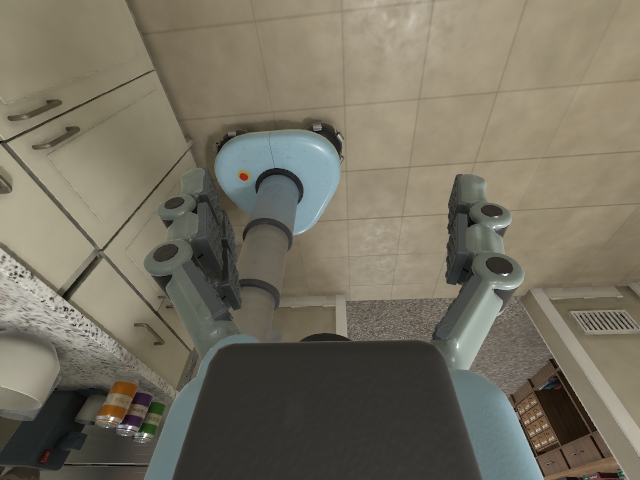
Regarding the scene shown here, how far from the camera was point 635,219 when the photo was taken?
1506mm

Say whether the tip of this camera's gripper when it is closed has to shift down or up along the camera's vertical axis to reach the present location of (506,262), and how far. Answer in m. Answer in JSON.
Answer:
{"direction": "down", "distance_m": 0.030}

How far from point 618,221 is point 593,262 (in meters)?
0.345

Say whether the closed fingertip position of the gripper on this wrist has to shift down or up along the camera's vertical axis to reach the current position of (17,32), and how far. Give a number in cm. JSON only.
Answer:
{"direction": "up", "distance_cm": 39.7}

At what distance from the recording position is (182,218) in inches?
4.13

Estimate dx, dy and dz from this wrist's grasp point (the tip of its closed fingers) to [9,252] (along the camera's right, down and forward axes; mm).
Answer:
(-603, 47, 382)

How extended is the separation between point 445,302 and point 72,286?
6.985ft

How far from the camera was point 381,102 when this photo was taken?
1131 millimetres

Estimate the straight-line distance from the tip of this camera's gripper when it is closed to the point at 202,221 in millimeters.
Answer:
68

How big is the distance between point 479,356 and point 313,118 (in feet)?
8.987

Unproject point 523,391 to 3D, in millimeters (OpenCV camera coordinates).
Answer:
(2330, 1735, 3137)

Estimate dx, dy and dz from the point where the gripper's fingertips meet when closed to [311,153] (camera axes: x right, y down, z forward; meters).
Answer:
(-0.039, -0.298, 0.871)

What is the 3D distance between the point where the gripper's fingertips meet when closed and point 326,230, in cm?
147.1

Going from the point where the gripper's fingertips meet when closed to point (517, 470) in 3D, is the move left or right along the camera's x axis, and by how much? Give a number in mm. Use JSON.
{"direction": "right", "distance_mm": 23}

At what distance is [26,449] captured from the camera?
30.59 inches

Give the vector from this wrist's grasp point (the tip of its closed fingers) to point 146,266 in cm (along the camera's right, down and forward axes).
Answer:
(-6.1, 3.1, -5.8)

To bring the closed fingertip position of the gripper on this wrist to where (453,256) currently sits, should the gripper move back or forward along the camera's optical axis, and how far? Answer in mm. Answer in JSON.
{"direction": "back", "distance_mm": 42}

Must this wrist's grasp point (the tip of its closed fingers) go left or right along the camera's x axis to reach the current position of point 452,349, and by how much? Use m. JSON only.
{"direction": "right", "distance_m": 0.029}

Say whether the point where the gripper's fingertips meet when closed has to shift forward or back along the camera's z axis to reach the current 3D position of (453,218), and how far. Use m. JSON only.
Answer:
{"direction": "back", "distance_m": 0.022}

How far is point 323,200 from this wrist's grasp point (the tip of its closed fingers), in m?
1.023
